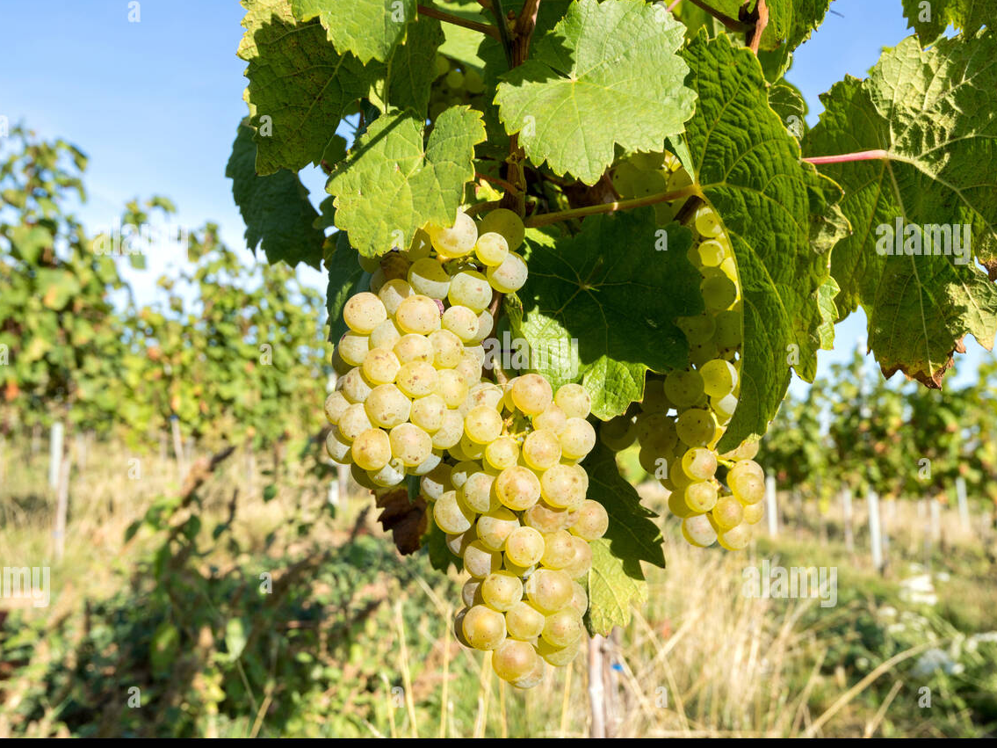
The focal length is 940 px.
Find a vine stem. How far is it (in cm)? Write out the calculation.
Pixel: (613, 206)
Edge pixels: (523, 222), (700, 190)
Span in pixels = √((700 - 523)² + (222 - 190)²) = 180 px
True span ≈ 6.0 cm
Distance from the camera = focal length · true span / span in pixels = 940 · 6.0 / 180 = 31.3 cm
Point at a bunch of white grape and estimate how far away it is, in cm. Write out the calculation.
Pixel: (701, 409)
Edge pixels: (697, 542), (704, 206)
Span in pixels = √((704 - 697)² + (542 - 206)²) = 336 px
True span ≈ 12.6 cm
Distance from the camera = focal length · true span / span in pixels = 940 · 12.6 / 336 = 35.2 cm
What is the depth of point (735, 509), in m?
0.36
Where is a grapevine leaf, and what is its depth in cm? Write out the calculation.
Pixel: (762, 226)
Edge pixels: (727, 40), (762, 432)
Span in pixels = √((762 - 727)² + (432 - 40)²) = 394 px
True span ≈ 12.0 cm
Distance from the camera = focal length · true span / span in pixels = 940 · 12.0 / 394 = 28.6 cm
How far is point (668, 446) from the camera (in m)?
0.36
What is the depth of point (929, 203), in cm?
34.2
